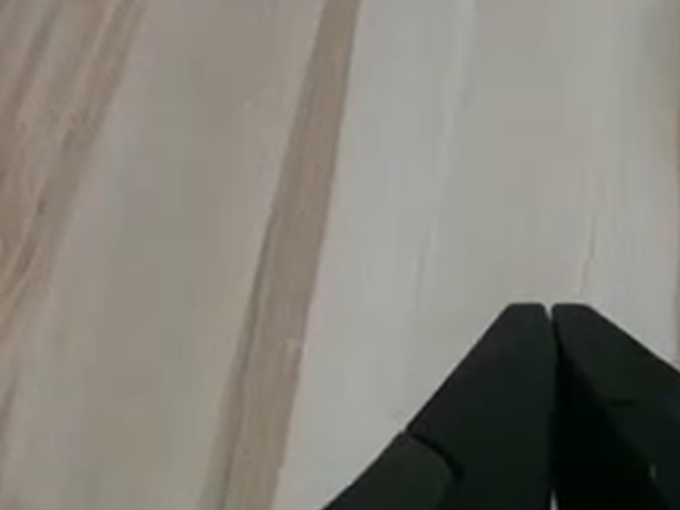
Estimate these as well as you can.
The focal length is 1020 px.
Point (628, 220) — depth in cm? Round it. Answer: 29 centimeters.
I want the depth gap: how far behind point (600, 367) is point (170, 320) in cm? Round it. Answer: 15 centimeters.
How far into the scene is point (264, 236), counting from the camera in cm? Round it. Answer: 25 centimeters.
